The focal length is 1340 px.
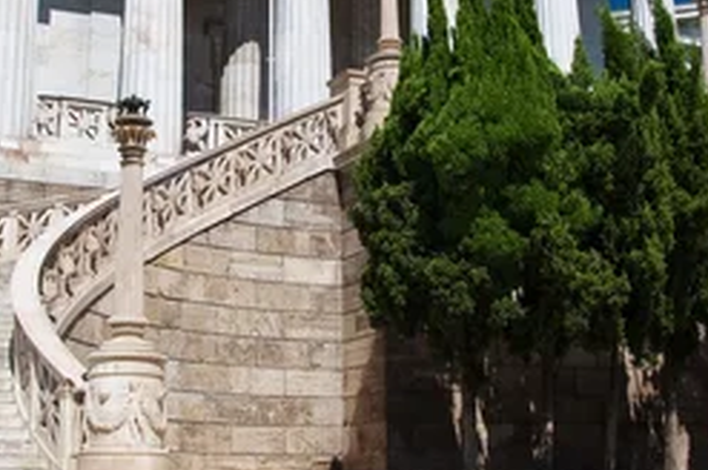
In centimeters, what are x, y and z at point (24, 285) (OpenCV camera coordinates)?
(-393, 59, 1607)

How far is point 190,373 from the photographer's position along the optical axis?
59.2 feet

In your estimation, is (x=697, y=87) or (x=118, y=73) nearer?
(x=697, y=87)

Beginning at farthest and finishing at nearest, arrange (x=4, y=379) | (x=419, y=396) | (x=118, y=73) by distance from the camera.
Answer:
(x=118, y=73) → (x=419, y=396) → (x=4, y=379)

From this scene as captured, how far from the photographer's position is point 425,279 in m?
16.8

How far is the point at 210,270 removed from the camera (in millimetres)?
18635

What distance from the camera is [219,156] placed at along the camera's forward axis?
19516 millimetres

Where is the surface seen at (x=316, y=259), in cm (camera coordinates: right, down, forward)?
(-55, 35, 1971)

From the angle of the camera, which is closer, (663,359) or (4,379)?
(4,379)

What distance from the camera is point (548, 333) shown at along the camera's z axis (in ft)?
56.4

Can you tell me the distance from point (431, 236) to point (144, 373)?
5.08m

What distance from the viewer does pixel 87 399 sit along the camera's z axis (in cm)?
1336

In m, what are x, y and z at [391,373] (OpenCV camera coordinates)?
(0.51, 1.90, 18.63)

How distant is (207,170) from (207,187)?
267mm

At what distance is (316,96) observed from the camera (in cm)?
2978

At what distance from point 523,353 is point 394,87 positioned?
4266 millimetres

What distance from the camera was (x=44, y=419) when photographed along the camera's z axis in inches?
557

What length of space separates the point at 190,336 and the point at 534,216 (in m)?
4.95

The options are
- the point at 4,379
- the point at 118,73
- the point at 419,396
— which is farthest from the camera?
the point at 118,73

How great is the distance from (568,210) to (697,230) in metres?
2.26

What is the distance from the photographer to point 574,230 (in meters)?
17.0

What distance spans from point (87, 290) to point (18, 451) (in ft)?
11.4
